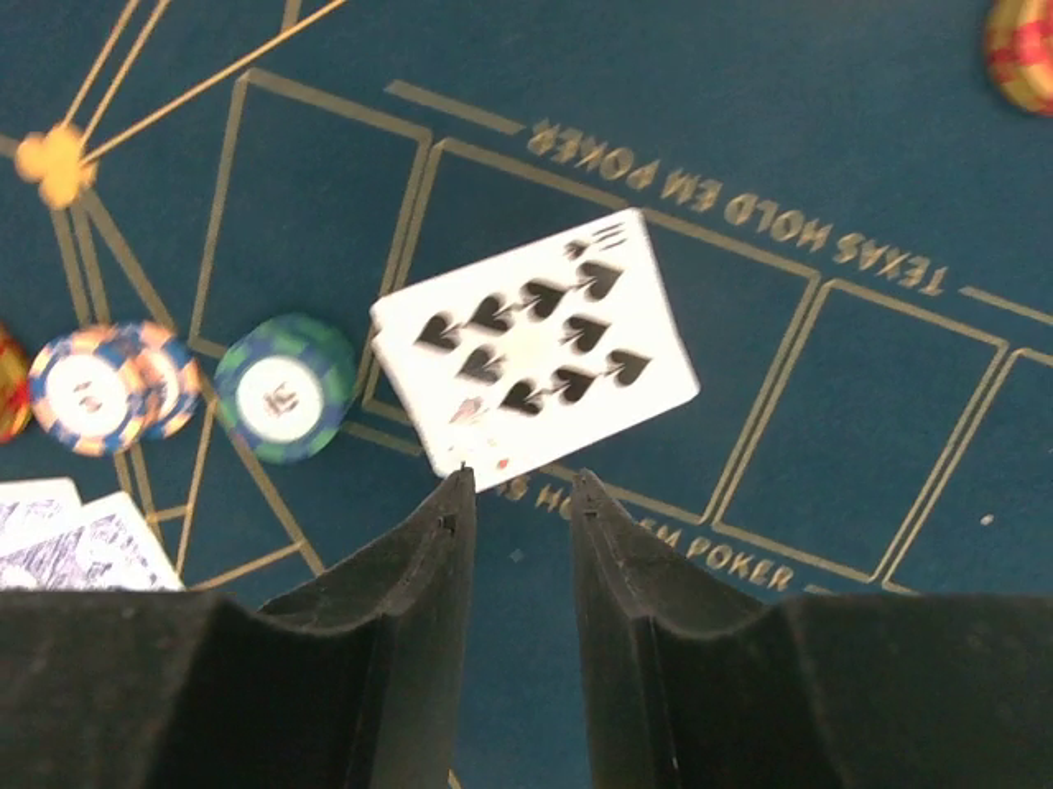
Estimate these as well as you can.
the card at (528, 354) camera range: 0.210m
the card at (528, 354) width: 0.092m
